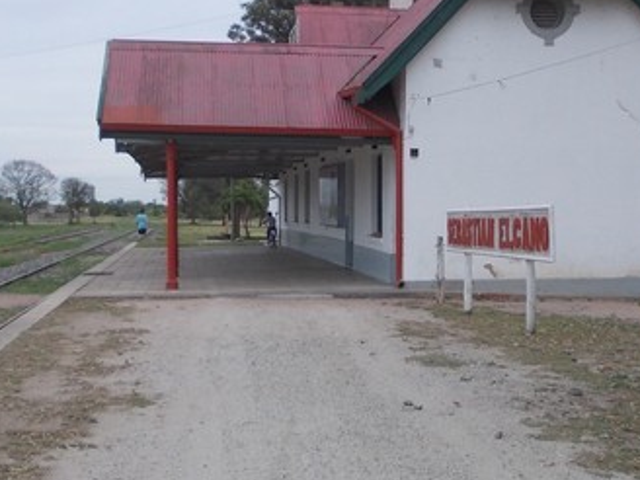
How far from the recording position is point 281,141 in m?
20.0

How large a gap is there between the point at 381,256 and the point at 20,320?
7597 millimetres

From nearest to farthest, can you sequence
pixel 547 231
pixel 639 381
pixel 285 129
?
pixel 639 381 → pixel 547 231 → pixel 285 129

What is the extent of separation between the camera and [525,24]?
18.5 m

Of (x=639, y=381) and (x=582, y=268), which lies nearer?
(x=639, y=381)

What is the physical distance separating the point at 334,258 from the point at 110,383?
1657 cm

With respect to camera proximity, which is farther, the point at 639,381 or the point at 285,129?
the point at 285,129

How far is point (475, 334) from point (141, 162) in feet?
53.7

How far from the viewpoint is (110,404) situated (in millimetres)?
8915

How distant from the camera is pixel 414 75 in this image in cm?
1834

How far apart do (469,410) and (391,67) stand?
34.3 feet

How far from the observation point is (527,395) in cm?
904

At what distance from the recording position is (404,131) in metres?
18.5

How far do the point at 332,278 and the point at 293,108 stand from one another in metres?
4.33

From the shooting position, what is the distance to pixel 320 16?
85.2ft

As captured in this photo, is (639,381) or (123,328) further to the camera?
(123,328)

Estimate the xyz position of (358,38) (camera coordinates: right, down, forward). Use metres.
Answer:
(0.98, -5.15, 25.66)

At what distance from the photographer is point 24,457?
7.07 meters

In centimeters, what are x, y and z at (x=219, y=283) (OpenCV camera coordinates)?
(-208, 91, 2125)

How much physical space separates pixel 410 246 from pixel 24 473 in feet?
41.0

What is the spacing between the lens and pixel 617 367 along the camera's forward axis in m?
10.4

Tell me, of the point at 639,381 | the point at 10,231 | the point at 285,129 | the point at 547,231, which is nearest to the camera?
the point at 639,381

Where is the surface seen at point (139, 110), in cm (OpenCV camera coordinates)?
(-325, -235, 1839)
